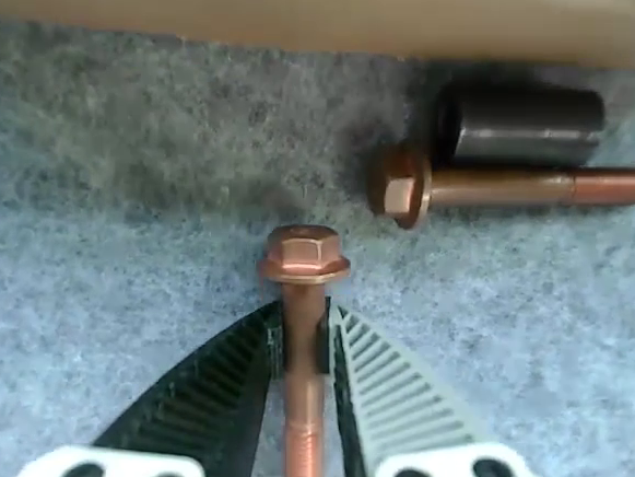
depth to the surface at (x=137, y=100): 4 inches
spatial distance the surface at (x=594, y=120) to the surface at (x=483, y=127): 1 inch
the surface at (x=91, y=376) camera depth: 5 inches
